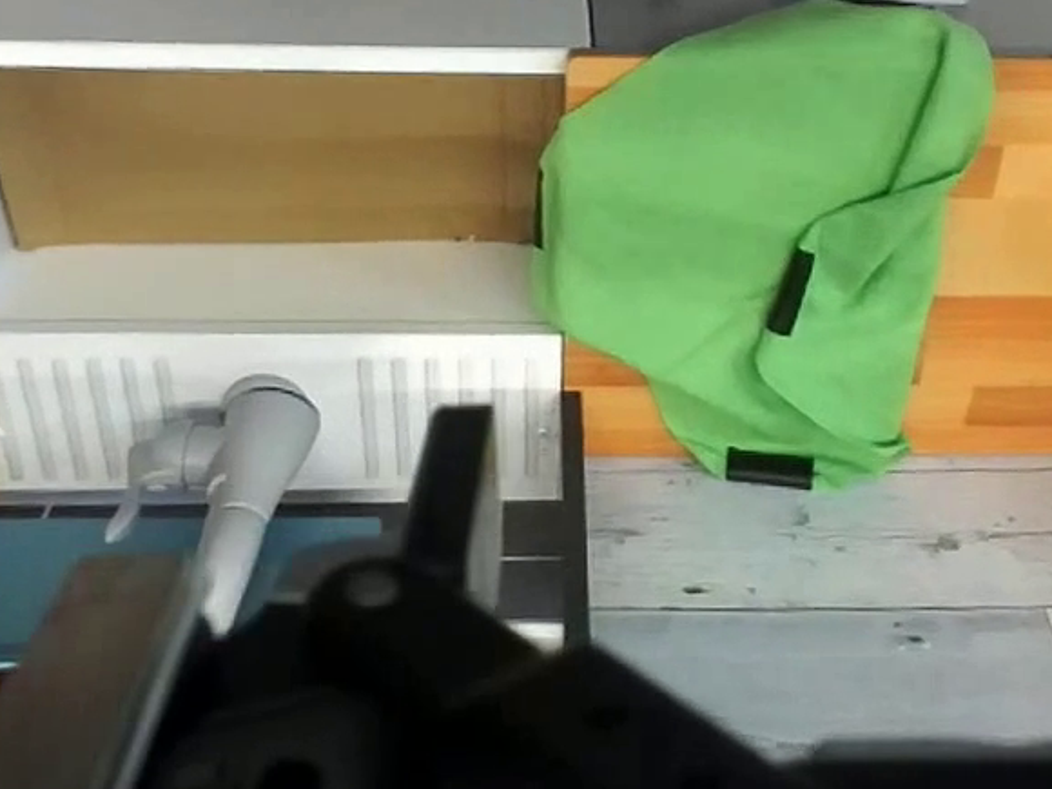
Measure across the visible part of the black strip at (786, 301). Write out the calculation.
True span ~ 4.8 cm
Edges: (776, 335), (804, 250)
Span in pixels = sqrt((804 - 776)**2 + (335 - 250)**2) = 89 px
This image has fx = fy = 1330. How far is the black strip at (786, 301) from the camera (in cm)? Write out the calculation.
Distance = focal length * true span / span in pixels = 1330 * 4.8 / 89 = 71.7 cm
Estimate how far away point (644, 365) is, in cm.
73.9
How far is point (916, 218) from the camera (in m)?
0.680
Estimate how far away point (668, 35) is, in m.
0.697
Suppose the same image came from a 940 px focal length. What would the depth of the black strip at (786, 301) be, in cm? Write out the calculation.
Distance = focal length * true span / span in pixels = 940 * 4.8 / 89 = 50.7 cm
